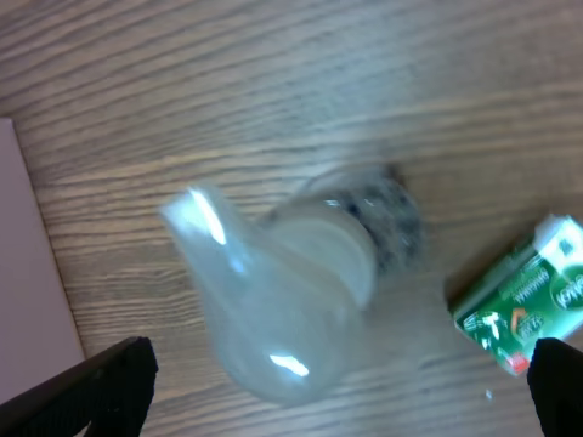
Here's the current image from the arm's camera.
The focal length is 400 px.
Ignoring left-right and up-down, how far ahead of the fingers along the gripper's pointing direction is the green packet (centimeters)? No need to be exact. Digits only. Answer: 11
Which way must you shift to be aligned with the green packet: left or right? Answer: right
